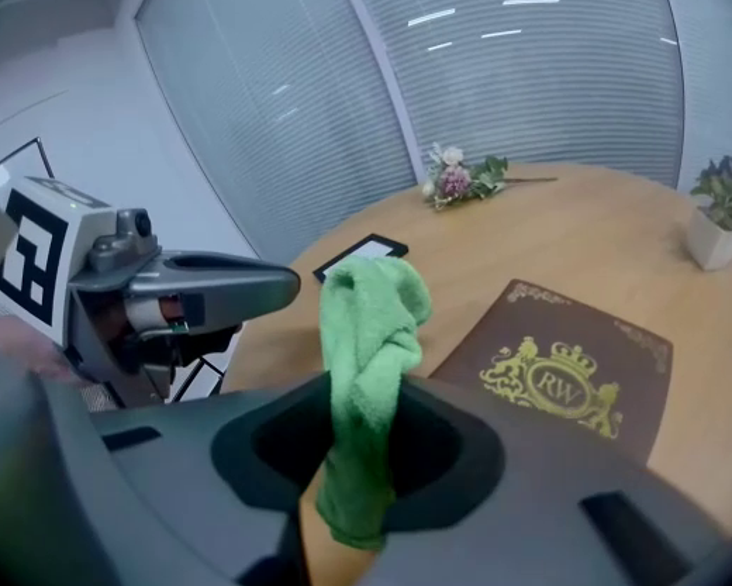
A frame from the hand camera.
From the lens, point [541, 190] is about 353 mm away.
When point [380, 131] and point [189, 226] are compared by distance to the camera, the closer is point [380, 131].
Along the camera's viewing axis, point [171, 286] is 89 mm out.
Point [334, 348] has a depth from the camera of 101 mm.
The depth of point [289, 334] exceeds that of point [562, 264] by 98 mm.
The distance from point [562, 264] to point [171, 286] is 378 mm.
